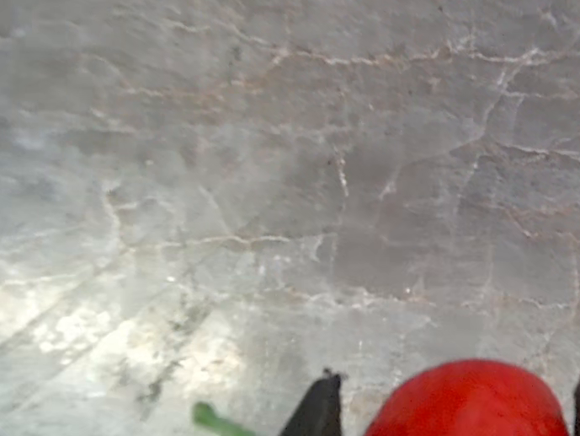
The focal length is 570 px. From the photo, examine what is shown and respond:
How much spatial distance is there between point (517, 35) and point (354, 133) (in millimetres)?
48

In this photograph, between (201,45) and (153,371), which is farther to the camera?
(153,371)

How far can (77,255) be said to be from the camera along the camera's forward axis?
15.2cm

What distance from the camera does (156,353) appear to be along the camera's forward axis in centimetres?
15.8

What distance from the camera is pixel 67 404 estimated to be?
0.16 m

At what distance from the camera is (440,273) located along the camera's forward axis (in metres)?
0.15

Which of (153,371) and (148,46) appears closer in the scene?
(148,46)

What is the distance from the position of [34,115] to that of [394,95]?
0.08 meters

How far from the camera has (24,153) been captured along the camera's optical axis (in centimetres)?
14.6

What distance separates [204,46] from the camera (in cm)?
13.7

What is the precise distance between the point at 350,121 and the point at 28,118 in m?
0.07

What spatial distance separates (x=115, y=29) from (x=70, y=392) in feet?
0.26

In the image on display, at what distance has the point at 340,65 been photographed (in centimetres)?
13.6

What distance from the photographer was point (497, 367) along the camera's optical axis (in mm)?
87

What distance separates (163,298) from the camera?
154 millimetres

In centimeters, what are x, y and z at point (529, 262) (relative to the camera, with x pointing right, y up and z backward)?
(6.4, -1.2, -14.8)

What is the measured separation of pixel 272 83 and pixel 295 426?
76 mm

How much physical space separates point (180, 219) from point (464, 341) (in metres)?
0.08

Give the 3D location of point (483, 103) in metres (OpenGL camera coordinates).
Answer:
(0.049, 0.027, -0.137)

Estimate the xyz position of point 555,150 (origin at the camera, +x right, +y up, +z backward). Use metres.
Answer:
(0.070, 0.015, -0.139)
